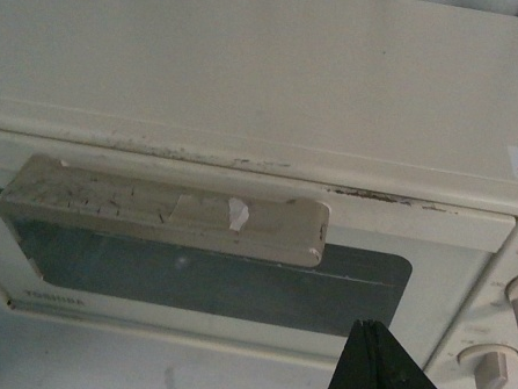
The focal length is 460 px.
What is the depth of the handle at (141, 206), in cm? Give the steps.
Physical size: about 13.5 cm
Opposite edges: (5, 186), (326, 234)
Apparent size = sqrt((326 - 5)^2 + (234 - 186)^2) = 325 px
Depth = focal length * physical size / apparent size = 460 * 13.5 / 325 = 19.1 cm
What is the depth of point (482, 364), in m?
0.277
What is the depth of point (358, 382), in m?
0.077
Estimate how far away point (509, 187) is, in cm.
19.5
